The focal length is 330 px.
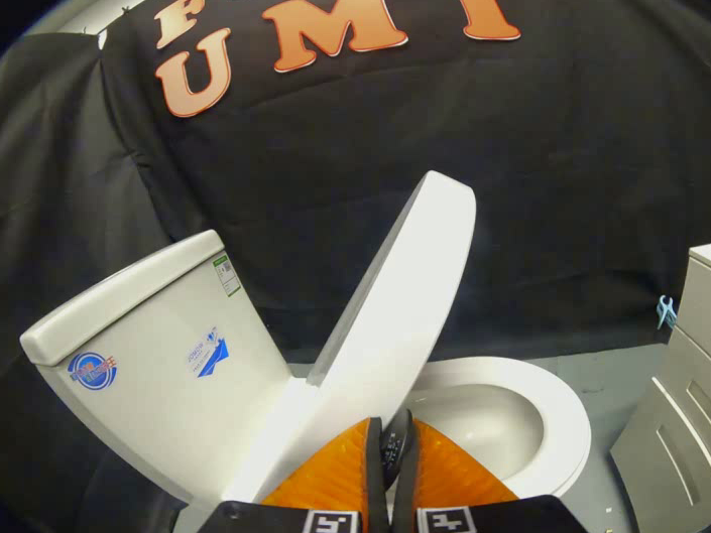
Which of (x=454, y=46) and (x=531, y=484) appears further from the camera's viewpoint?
(x=454, y=46)

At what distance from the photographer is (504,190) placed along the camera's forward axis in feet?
2.956

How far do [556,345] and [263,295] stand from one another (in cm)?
123.4

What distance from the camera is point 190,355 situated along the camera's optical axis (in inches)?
17.02

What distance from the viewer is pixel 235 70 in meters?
0.889

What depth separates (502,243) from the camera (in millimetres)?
982

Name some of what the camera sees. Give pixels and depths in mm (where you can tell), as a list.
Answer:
- tank [156,357]: 370 mm
- bowl [511,416]
- toilet lid [394,301]

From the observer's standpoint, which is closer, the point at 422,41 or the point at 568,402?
the point at 568,402

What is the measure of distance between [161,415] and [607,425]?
101.6cm

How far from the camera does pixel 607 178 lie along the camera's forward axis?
2.512 feet

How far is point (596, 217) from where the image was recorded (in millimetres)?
836

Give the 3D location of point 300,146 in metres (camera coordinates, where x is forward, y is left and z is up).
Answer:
(0.992, 0.190, 0.452)

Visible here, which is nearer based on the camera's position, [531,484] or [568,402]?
[531,484]

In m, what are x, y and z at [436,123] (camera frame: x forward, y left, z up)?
(0.860, -0.228, 0.495)

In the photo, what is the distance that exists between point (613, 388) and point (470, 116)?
1.061 metres

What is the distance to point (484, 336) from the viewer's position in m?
1.166

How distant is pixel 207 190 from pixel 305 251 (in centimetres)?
49.3

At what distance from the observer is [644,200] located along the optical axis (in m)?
0.735
